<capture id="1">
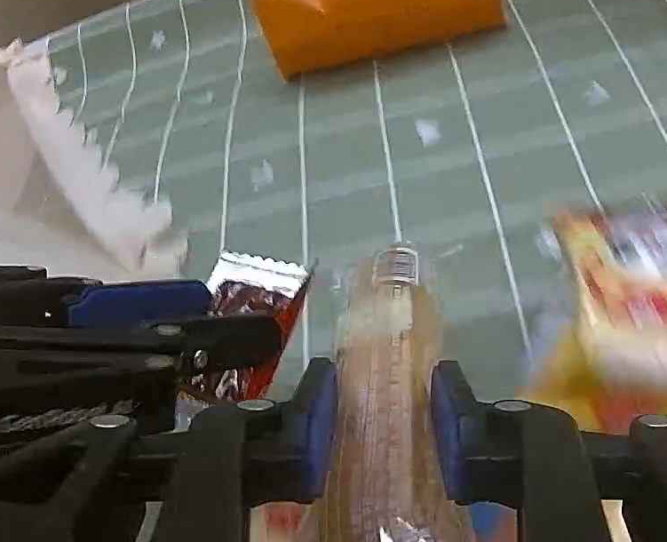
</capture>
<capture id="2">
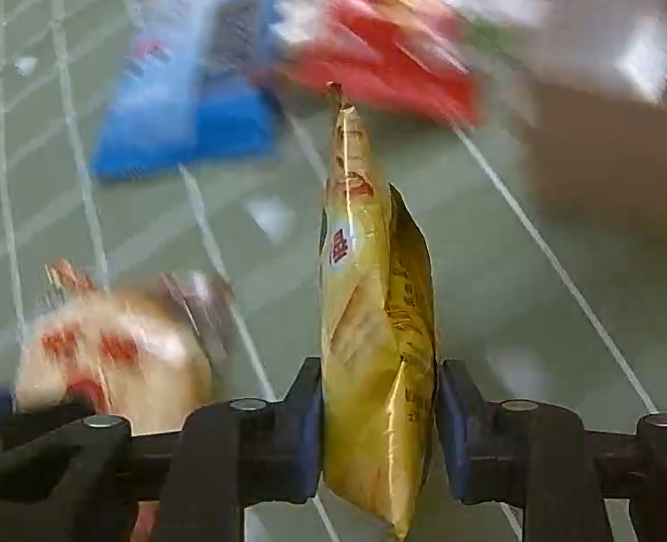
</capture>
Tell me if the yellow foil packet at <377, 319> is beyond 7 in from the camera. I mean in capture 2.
nope

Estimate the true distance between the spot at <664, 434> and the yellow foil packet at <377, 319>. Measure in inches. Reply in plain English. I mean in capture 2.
About 2.1 in.

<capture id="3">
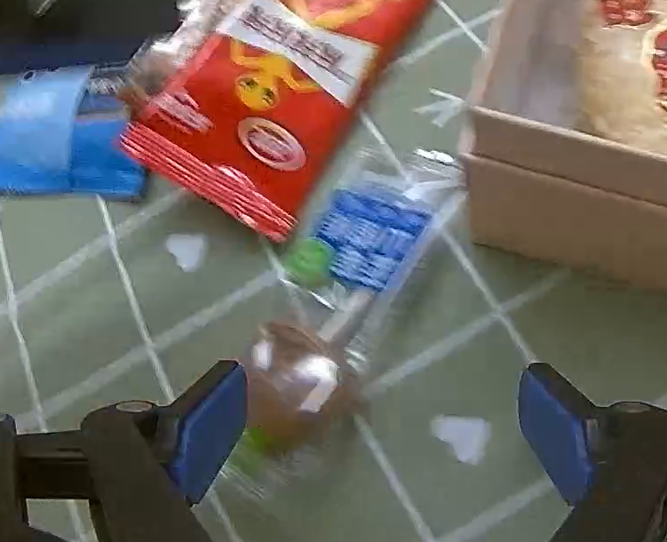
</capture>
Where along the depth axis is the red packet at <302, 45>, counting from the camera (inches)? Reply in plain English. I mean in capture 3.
I'd estimate 8.5 in.

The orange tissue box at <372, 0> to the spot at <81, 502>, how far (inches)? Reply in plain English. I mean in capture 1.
14.5 in

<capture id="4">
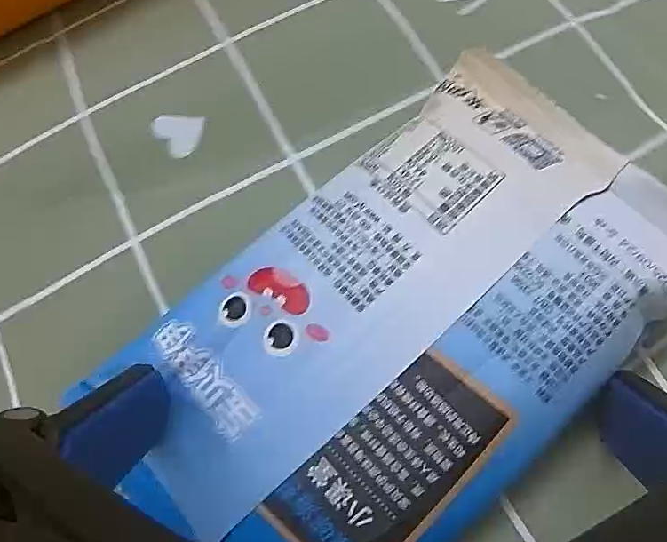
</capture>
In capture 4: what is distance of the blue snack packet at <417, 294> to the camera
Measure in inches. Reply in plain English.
Maybe 5.1 in.

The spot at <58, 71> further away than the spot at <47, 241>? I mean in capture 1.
yep

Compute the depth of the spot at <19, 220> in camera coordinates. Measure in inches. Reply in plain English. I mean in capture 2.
Somewhere near 11.9 in.

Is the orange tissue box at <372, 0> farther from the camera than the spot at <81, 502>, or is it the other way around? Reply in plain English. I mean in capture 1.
The orange tissue box at <372, 0> is the farther one.

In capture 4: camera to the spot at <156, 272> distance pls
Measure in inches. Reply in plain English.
It's roughly 6.9 in from the lens.

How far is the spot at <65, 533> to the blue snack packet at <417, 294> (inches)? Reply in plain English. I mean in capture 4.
Approximately 3.3 in.

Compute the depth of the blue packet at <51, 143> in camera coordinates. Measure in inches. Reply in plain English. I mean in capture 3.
Depth: 9.7 in.

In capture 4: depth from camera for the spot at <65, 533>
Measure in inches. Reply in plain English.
The depth is 2.6 in.

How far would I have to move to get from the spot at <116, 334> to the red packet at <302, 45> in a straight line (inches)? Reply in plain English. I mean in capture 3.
About 4.6 in.

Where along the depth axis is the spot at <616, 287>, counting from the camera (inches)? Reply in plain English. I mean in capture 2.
The camera is 7.4 in from the spot at <616, 287>.

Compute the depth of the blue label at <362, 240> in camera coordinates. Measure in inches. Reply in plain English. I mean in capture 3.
8.0 in from the camera.

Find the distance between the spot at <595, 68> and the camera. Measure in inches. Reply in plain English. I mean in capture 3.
I'd say 6.9 in.

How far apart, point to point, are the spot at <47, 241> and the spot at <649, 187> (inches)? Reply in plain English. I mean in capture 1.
Just about 12.5 in.

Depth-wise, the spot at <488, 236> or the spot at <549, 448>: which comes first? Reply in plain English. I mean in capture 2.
The spot at <549, 448>, it seems.

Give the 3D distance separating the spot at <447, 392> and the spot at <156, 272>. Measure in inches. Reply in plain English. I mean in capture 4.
I get 3.5 in.

